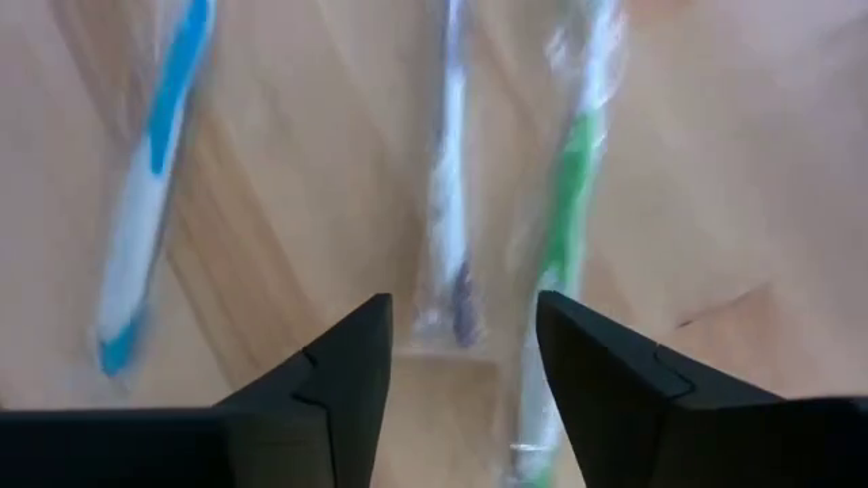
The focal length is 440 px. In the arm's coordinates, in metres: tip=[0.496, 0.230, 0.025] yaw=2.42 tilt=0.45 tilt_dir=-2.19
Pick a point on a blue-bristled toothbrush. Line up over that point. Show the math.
Blue-bristled toothbrush: pixel (122, 313)
Spot straight below the gripper: (470, 308)
Error right in the image: about -0.104 m
Error up in the image: about -0.003 m
Image right, in the arm's axes = (cos(yaw), sin(yaw)) = (cos(2.42), sin(2.42)) = (-0.751, 0.661)
Image up, in the arm's axes = (-sin(yaw), cos(yaw)) = (-0.661, -0.751)
Move = error right * image right + error up * image up = -0.104 * (-0.751, 0.661) + (-0.003) * (-0.661, -0.751) = (0.080, -0.066) m
New position = tip + move = (0.496, 0.230) + (0.080, -0.066) = (0.576, 0.164) m
Length of the move = sqrt(0.080^2 + (-0.066)^2) = 0.104 m
Lined up already (within 0.02 m)? 0.104 >= 0.02, so no
